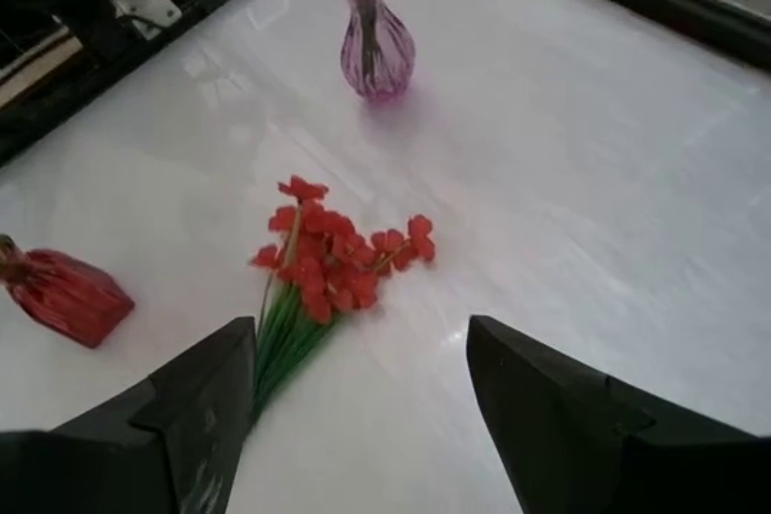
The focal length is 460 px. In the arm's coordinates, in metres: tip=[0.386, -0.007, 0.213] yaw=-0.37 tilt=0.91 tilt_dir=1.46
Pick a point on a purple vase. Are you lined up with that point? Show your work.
Purple vase: pixel (379, 47)
Spot straight below the gripper: (443, 448)
Error right in the image ≈ -0.010 m
Error up in the image ≈ 0.289 m
Image right, in the arm's axes = (cos(yaw), sin(yaw)) = (cos(-0.37), sin(-0.37)) = (0.932, -0.362)
Image up, in the arm's axes = (-sin(yaw), cos(yaw)) = (0.362, 0.932)
Move = error right * image right + error up * image up = -0.010 * (0.932, -0.362) + 0.289 * (0.362, 0.932) = (0.095, 0.273) m
Goal = tip + move = (0.386, -0.007) + (0.095, 0.273) = (0.481, 0.266) m
Length of the move = sqrt(0.095^2 + 0.273^2) = 0.289 m
Lined up (within 0.02 m)? 0.289 >= 0.02, so no
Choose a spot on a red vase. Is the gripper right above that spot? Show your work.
Red vase: pixel (67, 294)
Spot straight below the gripper: (443, 448)
Error right in the image ≈ -0.265 m
Error up in the image ≈ 0.110 m
Image right, in the arm's axes = (cos(yaw), sin(yaw)) = (cos(-0.37), sin(-0.37)) = (0.932, -0.362)
Image up, in the arm's axes = (-sin(yaw), cos(yaw)) = (0.362, 0.932)
Move = error right * image right + error up * image up = -0.265 * (0.932, -0.362) + 0.110 * (0.362, 0.932) = (-0.207, 0.198) m
Goal = tip + move = (0.386, -0.007) + (-0.207, 0.198) = (0.179, 0.191) m
Length of the move = sqrt((-0.207)^2 + 0.198^2) = 0.286 m
Lined up (within 0.02 m)? 0.286 >= 0.02, so no
